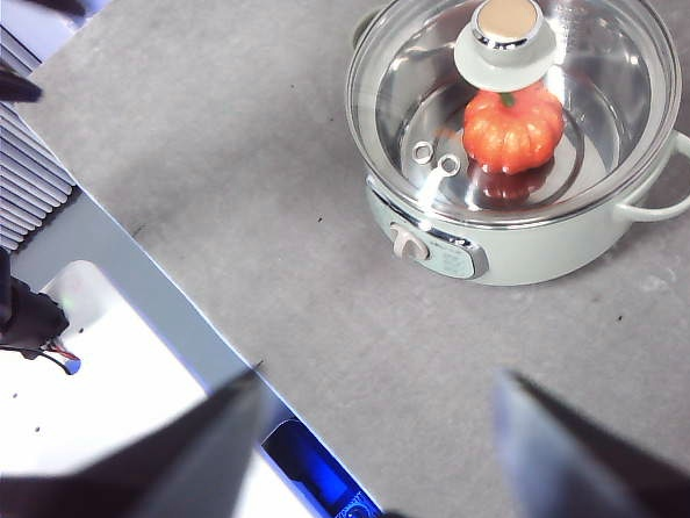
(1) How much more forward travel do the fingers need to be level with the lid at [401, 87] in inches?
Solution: approximately 15.1 inches
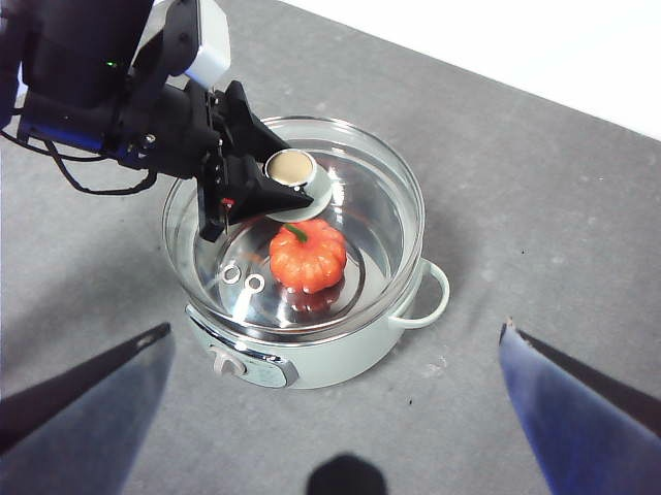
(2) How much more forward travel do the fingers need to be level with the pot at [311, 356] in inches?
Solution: approximately 8.6 inches
